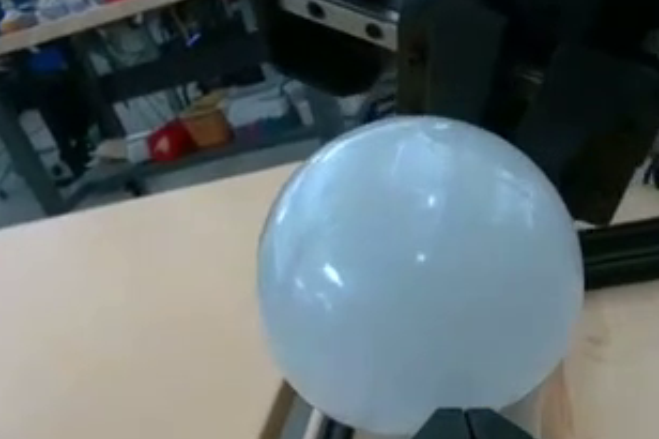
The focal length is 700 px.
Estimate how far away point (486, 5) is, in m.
0.175
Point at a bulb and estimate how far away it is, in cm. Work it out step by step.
Location: (422, 290)
Opposite edges: (262, 314), (572, 228)
Span in pixels = √((572 - 262)² + (314 - 228)²) = 322 px
True span ≈ 6.0 cm
Depth = focal length × true span / span in pixels = 700 × 6.0 / 322 = 13.0 cm
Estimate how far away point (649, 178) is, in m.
0.691
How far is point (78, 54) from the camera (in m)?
2.691
